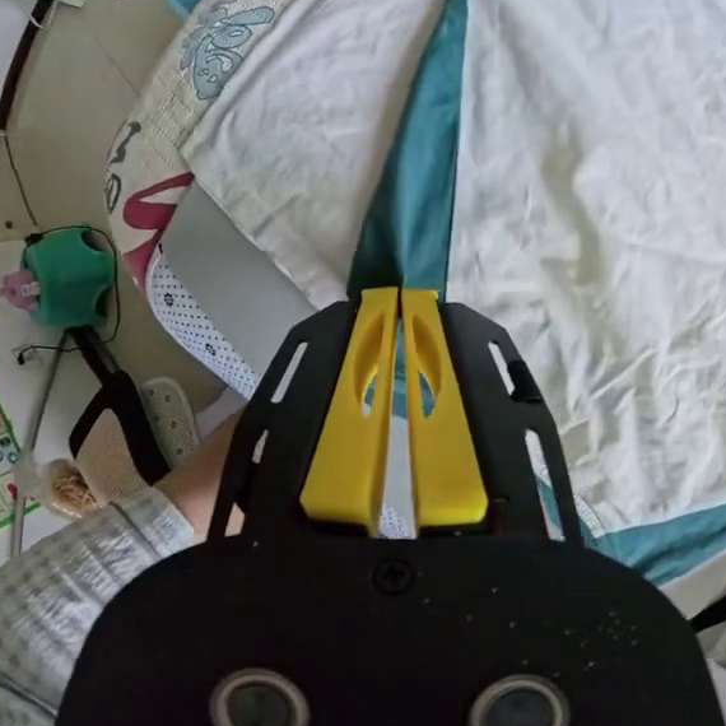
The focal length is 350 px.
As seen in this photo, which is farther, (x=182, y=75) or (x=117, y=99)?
(x=117, y=99)

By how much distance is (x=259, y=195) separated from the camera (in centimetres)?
19.0

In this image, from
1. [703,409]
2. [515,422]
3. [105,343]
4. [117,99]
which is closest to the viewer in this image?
[515,422]

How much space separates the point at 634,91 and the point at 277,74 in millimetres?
197

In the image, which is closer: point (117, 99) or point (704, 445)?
point (704, 445)

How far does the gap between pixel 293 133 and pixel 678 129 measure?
20.6cm

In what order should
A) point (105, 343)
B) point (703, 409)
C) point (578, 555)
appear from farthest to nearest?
point (105, 343), point (703, 409), point (578, 555)

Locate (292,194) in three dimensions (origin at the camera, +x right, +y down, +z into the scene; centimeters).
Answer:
(-4.1, -9.2, 18.3)

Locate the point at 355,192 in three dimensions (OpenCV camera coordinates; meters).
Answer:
(-0.005, -0.087, 0.171)

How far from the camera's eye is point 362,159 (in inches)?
6.46

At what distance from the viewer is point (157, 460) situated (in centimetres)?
47.5

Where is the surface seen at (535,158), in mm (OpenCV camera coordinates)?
(80, -94, 136)

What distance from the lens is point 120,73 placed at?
29.57 inches

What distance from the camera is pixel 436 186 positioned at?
0.153m

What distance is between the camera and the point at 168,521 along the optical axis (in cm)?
28.9

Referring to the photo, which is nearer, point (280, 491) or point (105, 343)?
point (280, 491)

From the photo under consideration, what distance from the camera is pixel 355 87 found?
0.496 ft

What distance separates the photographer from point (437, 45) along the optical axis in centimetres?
12.7

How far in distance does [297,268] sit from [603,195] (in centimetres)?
16.6

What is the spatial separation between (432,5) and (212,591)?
0.774ft

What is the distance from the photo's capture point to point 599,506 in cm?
19.7

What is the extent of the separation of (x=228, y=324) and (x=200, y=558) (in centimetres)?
19.0

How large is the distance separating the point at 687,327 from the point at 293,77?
10.37 inches
